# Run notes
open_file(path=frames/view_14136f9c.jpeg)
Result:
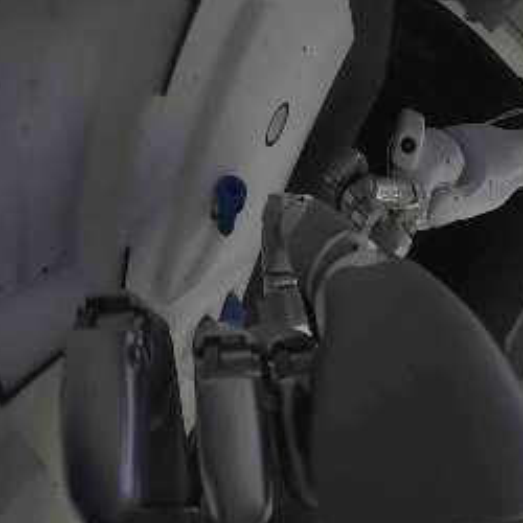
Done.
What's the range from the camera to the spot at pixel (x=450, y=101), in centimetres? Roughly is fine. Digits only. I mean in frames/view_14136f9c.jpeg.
89
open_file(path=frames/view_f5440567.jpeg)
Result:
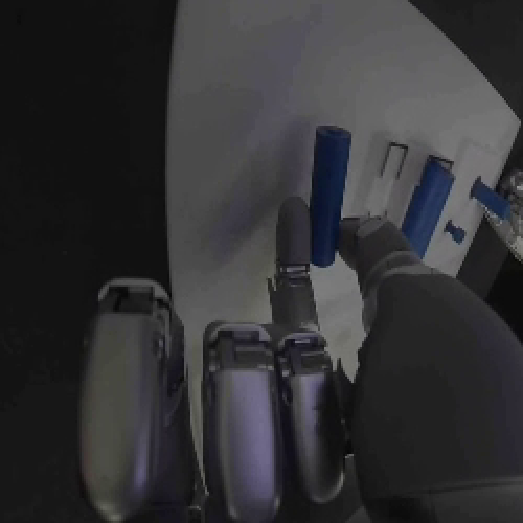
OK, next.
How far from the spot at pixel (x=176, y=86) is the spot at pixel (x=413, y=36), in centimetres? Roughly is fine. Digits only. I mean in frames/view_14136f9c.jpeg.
131
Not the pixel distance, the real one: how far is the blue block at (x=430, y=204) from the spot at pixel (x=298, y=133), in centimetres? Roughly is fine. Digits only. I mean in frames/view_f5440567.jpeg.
10
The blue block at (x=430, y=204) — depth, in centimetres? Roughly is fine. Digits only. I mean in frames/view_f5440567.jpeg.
16
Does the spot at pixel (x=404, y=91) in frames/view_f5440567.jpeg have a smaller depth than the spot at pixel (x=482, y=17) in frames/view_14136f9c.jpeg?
yep
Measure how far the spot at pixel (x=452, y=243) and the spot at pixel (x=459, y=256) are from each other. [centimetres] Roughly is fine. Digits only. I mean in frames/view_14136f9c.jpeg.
5
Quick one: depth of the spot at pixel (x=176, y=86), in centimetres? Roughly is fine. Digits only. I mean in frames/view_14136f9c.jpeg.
9
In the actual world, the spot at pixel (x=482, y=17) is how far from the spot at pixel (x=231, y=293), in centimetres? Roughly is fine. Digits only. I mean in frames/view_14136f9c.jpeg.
171
